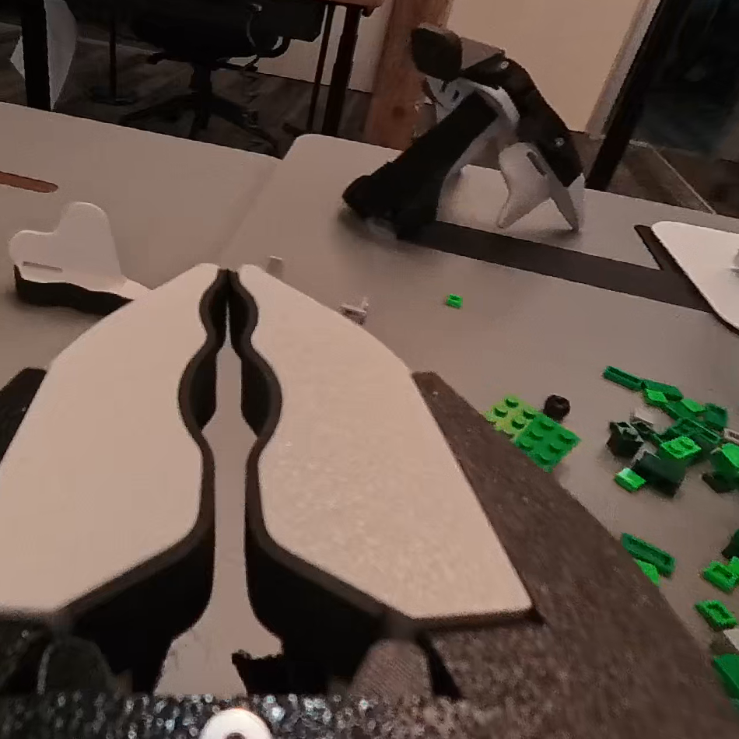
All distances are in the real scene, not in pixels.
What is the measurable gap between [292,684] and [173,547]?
124 millimetres

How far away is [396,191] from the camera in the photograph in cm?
39.5

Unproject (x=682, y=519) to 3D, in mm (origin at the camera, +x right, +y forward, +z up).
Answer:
(110, 272, -54)

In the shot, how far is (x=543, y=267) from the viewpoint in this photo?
42.8cm

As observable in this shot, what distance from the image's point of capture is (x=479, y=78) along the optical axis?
0.393 meters

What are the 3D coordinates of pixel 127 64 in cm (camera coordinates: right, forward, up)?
(-137.8, 322.8, 174.0)

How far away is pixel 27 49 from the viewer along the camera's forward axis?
1820 mm

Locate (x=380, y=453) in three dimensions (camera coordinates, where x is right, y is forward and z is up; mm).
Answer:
(0, 86, -11)

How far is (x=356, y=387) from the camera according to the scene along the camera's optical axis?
0.096 m

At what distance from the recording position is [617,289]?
0.423 meters

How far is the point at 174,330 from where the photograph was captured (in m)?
0.100

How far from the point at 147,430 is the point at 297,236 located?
1.046 feet

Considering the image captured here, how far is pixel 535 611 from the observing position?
72mm

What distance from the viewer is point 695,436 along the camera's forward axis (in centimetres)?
30.3
